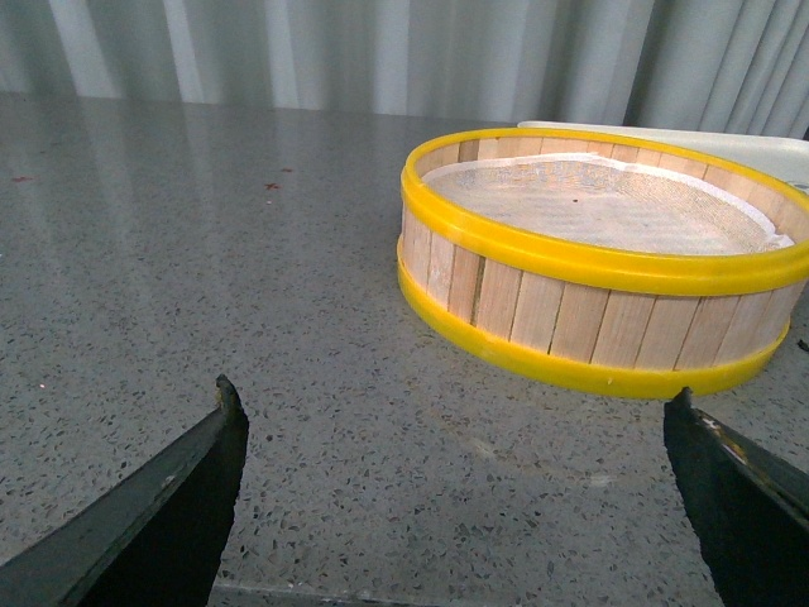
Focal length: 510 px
Input: How far are you from the yellow-rimmed wooden steamer basket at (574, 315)? Measure from the fingertips.
Output: 126 mm
